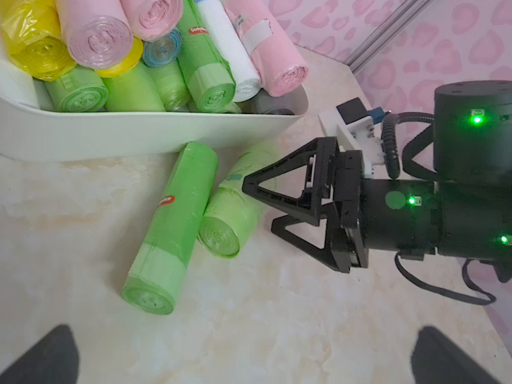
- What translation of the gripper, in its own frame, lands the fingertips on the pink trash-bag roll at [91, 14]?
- 107 mm to the left, 56 mm up, 194 mm forward.
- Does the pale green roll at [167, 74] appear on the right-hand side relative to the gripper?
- No.
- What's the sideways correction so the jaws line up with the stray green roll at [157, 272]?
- 64 mm to the left.
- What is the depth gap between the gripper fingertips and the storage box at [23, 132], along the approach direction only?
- 155 mm.
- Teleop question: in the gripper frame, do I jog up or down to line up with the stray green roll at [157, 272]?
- Down.
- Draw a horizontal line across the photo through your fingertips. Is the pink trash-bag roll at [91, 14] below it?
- No.
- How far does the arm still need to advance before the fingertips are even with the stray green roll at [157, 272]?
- 125 mm.
